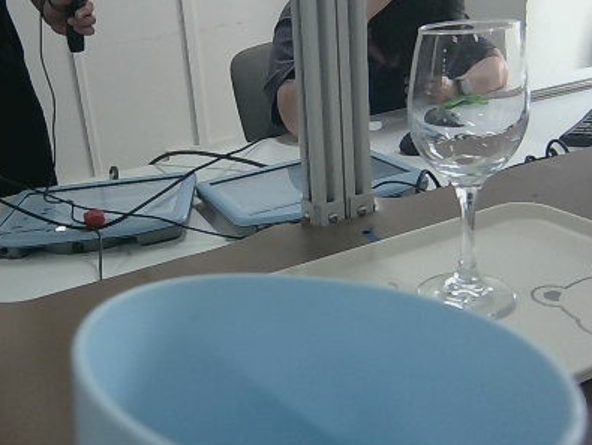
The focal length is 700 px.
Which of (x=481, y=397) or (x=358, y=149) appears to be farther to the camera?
(x=358, y=149)

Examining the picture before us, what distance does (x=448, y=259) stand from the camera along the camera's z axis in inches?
23.24

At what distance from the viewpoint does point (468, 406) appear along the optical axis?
16.0 centimetres

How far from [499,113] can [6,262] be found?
70.0cm

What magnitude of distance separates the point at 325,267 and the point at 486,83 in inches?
7.94

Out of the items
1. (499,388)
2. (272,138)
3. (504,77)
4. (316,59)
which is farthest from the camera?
(272,138)

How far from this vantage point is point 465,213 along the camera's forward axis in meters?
0.50

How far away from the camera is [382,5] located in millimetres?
1320

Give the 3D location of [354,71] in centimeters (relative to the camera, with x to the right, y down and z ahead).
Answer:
(5.3, -13.7, 63.5)

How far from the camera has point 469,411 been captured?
16.0 cm

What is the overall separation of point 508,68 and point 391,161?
0.63 m

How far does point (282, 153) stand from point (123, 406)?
3.698 feet

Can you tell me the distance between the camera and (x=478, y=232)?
2.094 ft

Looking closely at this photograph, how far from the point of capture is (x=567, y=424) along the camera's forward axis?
0.462 ft

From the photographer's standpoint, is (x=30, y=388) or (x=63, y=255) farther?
(x=63, y=255)

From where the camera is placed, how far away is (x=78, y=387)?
123mm

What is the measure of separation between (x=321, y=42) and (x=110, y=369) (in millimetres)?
512

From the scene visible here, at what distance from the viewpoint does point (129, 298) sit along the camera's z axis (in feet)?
0.51

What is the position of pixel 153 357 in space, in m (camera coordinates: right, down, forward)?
(-0.033, 0.031, 0.160)

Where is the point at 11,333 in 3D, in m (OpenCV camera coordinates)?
(-0.220, 0.086, 0.524)

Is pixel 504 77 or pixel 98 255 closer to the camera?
pixel 504 77

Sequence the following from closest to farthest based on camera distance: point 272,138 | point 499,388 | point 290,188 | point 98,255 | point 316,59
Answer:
point 499,388 → point 316,59 → point 98,255 → point 290,188 → point 272,138

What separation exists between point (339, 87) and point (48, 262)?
19.11 inches
